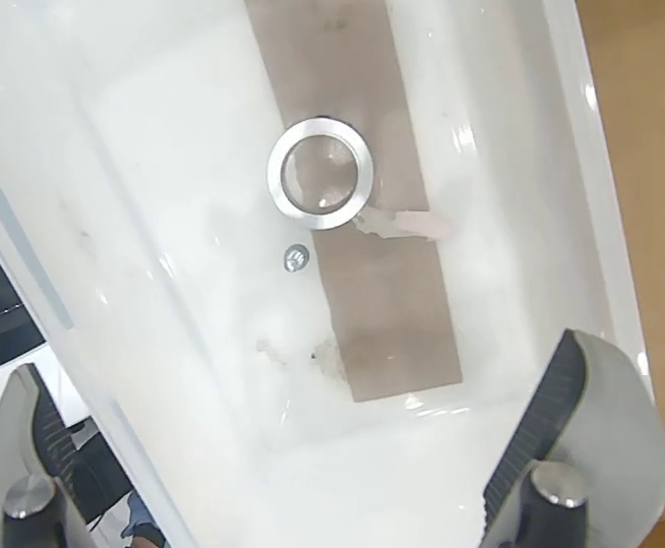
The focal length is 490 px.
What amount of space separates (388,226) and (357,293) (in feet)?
0.125

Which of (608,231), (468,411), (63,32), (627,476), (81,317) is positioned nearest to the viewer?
(627,476)

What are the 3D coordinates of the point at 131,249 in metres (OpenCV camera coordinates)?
(-0.106, -0.015, 0.260)

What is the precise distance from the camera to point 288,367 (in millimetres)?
277

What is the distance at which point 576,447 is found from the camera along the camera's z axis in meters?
0.087

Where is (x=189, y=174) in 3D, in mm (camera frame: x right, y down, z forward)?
(-70, -52, 250)

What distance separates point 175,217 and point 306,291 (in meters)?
0.080

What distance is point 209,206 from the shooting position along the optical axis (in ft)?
0.836

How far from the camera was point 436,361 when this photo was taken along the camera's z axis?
0.900ft

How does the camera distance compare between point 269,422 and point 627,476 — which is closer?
point 627,476

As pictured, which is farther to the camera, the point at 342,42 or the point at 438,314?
the point at 438,314

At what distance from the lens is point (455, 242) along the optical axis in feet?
0.843

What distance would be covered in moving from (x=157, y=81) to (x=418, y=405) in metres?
0.220

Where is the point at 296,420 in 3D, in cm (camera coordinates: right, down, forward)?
(-1.8, 8.7, 28.5)

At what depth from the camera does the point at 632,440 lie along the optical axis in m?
0.088

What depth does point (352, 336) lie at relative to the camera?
271mm

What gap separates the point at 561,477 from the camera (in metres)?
0.080

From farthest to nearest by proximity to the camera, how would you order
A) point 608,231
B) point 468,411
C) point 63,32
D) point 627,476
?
point 468,411 > point 63,32 > point 608,231 > point 627,476

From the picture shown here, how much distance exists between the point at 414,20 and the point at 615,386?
0.192m

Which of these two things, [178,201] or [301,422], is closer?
[178,201]

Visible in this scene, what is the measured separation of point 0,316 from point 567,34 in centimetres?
81.3

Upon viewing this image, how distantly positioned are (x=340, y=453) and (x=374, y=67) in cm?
21.0

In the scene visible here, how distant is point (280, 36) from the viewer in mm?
234
